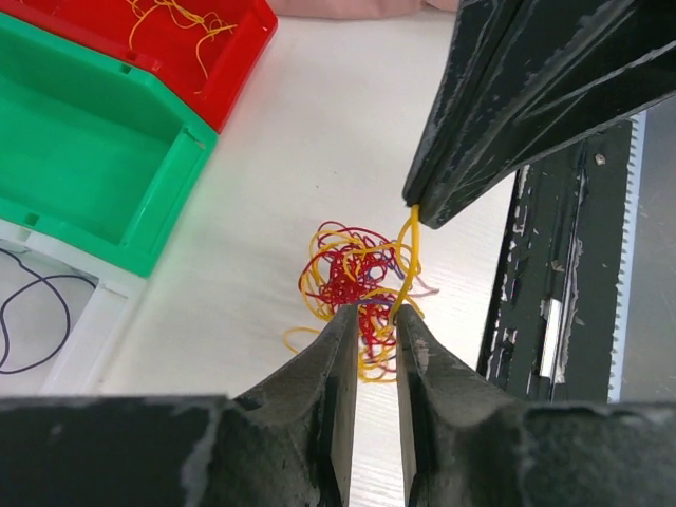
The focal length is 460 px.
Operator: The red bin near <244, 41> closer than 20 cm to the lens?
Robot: Nope.
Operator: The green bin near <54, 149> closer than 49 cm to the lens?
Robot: Yep.
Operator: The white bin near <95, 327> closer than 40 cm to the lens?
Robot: Yep.
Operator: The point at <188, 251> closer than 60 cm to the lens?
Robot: Yep.
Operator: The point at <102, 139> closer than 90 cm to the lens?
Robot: Yep.
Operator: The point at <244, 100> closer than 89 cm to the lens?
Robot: Yep.
